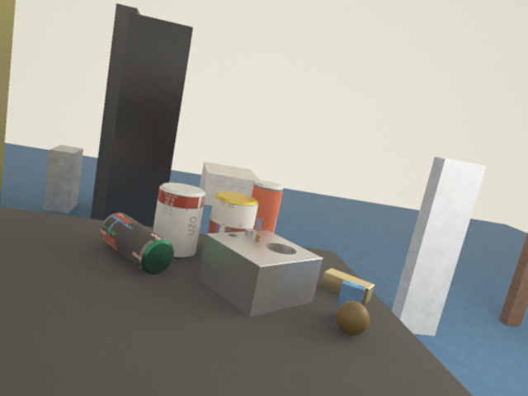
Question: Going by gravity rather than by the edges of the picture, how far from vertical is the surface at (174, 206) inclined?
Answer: 0°

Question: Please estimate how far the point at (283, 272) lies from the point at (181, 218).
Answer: 199 mm

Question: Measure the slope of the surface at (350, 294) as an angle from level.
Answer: 90°

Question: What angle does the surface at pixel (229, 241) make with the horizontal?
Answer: 1°

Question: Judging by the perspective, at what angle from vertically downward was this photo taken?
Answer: 79°

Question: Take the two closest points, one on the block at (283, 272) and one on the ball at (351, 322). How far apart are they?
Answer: 61 mm

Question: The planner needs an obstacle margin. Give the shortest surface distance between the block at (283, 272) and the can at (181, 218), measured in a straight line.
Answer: 68 mm

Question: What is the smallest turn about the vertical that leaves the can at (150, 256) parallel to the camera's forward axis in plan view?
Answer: 48°

